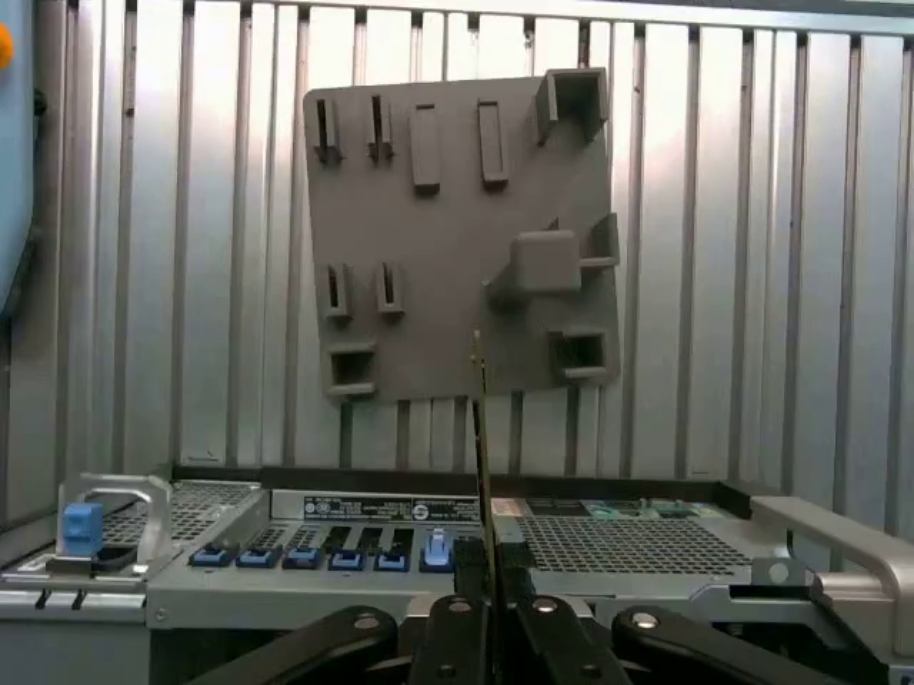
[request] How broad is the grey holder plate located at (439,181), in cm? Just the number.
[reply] 20.0
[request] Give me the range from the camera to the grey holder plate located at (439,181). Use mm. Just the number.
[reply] 378
